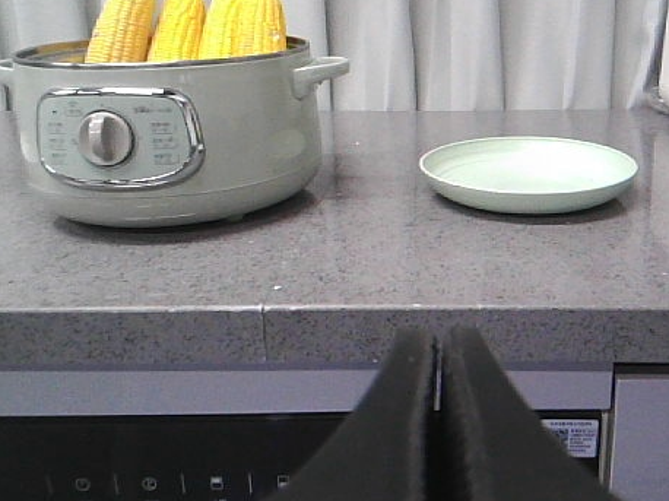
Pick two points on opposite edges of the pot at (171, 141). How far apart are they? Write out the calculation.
Physical size ≈ 12.2 cm
Edges: (170, 63), (173, 223)
Size in the image = √((173 − 170)² + (223 − 63)²) = 160 px
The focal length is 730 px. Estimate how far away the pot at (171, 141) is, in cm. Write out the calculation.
Distance = focal length × physical size / size in the image = 730 × 12.2 / 160 = 55.7 cm
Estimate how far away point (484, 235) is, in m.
0.571
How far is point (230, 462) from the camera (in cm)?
50.9
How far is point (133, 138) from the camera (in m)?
0.524
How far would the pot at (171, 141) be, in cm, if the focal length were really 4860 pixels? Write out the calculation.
Distance = focal length × physical size / size in the image = 4860 × 12.2 / 160 = 370.6 cm
